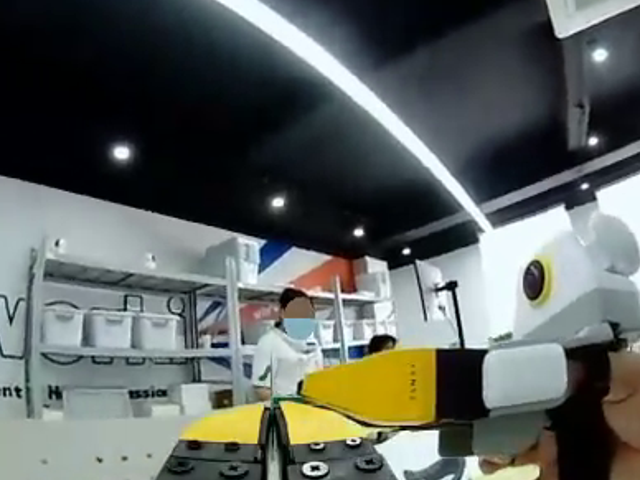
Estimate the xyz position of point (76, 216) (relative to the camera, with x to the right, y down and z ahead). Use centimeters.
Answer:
(-195.6, -19.3, 232.7)

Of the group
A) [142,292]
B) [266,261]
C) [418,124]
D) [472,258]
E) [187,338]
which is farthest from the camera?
[472,258]

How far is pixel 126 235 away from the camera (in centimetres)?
268.5

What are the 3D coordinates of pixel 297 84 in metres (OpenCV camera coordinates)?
(-0.136, -1.142, 2.396)

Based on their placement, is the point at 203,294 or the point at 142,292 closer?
the point at 142,292

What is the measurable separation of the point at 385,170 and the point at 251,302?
6.603 ft

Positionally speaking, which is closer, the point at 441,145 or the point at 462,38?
the point at 462,38

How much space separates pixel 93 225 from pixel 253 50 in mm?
1884

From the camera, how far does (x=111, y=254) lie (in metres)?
2.511

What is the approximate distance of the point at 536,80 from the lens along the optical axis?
249.7cm

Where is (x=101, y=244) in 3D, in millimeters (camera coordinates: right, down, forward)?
(-1782, 41, 2463)

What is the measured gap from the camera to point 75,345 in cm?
162.0

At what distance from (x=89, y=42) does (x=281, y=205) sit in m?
2.631

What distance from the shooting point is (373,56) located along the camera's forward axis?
2.245m

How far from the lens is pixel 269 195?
371.3 cm

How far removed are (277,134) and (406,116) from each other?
1159 mm

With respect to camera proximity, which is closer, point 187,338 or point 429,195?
point 187,338

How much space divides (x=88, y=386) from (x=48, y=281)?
0.852 meters

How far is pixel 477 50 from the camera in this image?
2.200 meters

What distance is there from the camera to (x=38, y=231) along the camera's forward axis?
201.5 cm

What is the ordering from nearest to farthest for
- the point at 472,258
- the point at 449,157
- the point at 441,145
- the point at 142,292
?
the point at 142,292 < the point at 441,145 < the point at 449,157 < the point at 472,258

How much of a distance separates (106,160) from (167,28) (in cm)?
142.7

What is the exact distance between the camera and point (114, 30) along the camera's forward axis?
158.6 cm
